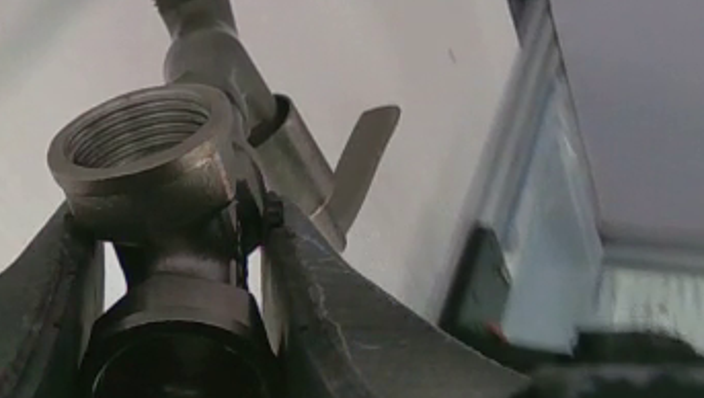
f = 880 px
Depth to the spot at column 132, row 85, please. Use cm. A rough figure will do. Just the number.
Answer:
29
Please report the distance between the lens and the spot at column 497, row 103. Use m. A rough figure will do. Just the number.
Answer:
0.63
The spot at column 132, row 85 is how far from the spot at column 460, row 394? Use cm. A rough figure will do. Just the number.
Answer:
24
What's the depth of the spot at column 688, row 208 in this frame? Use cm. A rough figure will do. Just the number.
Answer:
85
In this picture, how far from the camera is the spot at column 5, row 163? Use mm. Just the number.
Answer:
246
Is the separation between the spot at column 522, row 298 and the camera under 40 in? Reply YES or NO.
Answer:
YES
